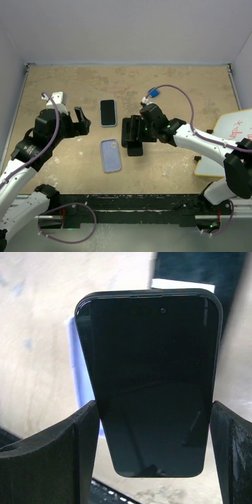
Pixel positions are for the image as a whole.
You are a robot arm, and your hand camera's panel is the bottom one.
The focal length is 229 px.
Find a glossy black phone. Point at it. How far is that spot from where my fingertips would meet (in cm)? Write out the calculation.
Where the fingertips would meet: at (155, 405), depth ≈ 15.0 cm
Glossy black phone: at (154, 368), depth ≈ 12.4 cm
Forward = object depth - fingertip depth = 12.4 - 15.0 = -2.6 cm
Right of the fingertips ≈ -0.1 cm
Down from the fingertips ≈ -2.2 cm
Distance = sqrt(forward^2 + right^2 + down^2) = sqrt((-2.6)^2 + (-0.1)^2 + (-2.2)^2) = 3.4 cm
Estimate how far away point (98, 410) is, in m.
0.140
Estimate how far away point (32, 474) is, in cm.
6.6
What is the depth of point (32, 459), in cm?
6.6
